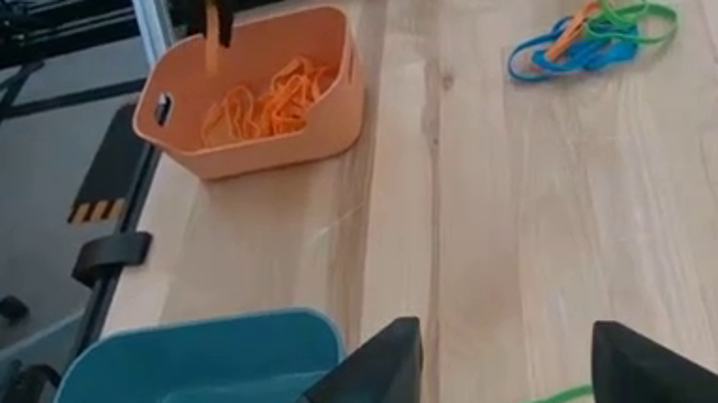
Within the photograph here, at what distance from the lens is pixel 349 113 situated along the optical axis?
0.42m

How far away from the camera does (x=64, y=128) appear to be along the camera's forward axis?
225.9 centimetres

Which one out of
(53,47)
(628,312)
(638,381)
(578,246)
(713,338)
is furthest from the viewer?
(53,47)

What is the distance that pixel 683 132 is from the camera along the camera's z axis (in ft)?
1.14

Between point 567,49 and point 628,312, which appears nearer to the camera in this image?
point 628,312

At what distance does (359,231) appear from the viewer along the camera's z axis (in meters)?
0.39

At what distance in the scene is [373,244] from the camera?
1.259ft

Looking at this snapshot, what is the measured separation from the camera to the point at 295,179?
1.463ft

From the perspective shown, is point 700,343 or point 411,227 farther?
point 411,227

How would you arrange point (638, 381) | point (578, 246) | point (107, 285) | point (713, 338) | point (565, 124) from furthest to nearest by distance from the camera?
point (107, 285) > point (565, 124) > point (578, 246) > point (713, 338) > point (638, 381)

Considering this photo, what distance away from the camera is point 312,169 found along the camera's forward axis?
17.51 inches

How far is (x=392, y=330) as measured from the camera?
9.8 cm

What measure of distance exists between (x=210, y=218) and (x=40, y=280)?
1.57 metres

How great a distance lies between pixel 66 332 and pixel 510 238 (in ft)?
4.64

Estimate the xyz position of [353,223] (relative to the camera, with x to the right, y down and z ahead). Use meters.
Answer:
(-0.002, 0.015, 0.401)

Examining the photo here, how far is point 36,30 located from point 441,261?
549 mm

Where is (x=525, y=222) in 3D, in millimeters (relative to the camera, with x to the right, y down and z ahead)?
(100, 12, 352)

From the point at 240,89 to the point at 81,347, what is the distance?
219mm

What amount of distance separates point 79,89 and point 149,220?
212.4 cm

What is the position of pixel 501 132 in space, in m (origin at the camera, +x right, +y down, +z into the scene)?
(0.096, -0.046, 0.401)

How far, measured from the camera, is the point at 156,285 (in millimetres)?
432

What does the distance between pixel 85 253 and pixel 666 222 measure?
39.6 centimetres

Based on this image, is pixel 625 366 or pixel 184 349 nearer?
pixel 625 366
